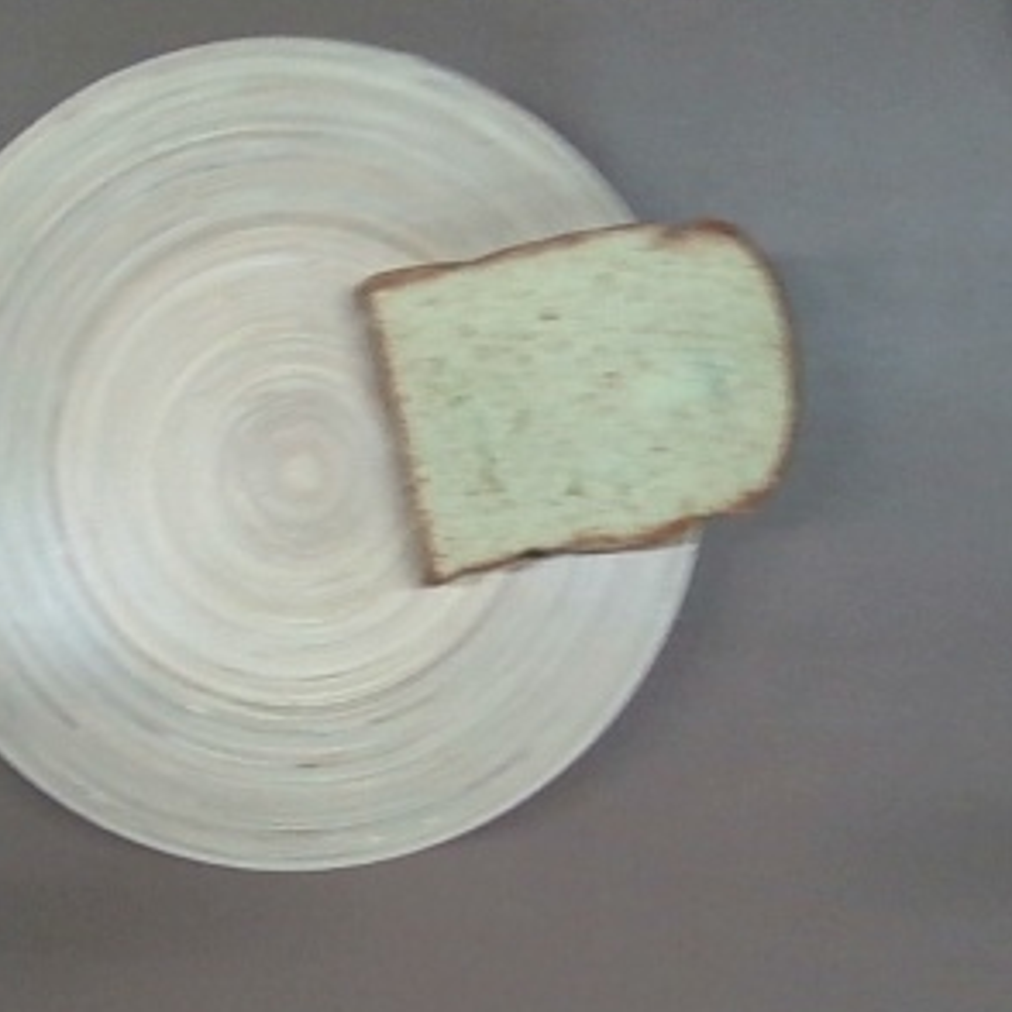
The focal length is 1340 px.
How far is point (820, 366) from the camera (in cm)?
51.7
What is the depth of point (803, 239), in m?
0.509
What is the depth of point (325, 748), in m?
0.526
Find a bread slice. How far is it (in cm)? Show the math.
Pixel: (583, 387)
Endpoints: (398, 433), (792, 351)
Apparent span = √((792 − 398)² + (433 − 351)²) = 402 px
Real span ≈ 14.1 cm
Depth = focal length × real span / apparent span = 1340 × 14.1 / 402 = 47.0 cm
